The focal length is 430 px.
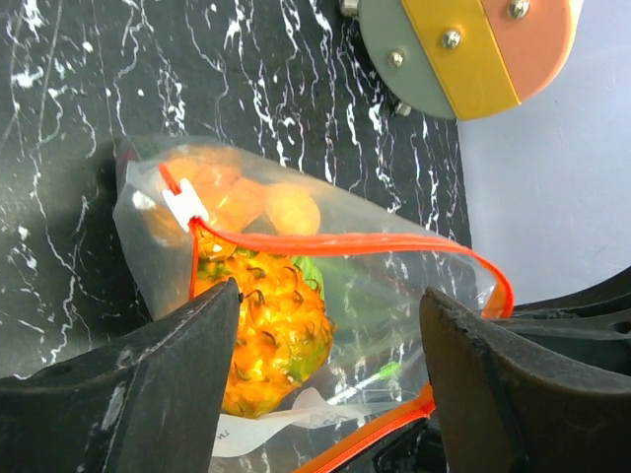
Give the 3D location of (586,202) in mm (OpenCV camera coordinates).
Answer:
(430, -54, 656)

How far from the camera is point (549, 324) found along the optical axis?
0.192 m

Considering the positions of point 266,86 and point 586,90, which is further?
point 586,90

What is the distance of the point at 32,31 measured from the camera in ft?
1.037

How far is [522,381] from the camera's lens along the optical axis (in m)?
0.068

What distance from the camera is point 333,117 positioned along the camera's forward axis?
53.1 cm

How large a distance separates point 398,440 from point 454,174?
0.436 meters

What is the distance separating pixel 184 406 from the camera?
10.2 centimetres

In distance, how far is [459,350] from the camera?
0.331ft

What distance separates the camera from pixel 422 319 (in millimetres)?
143

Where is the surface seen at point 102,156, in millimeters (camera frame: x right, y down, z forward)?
(-169, -64, 343)

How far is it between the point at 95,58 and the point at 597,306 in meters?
0.387

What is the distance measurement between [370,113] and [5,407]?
57.6 cm

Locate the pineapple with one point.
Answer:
[272,325]

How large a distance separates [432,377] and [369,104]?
0.504m

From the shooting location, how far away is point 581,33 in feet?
2.073

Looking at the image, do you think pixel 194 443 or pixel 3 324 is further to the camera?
pixel 3 324

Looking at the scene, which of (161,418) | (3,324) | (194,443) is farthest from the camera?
(3,324)
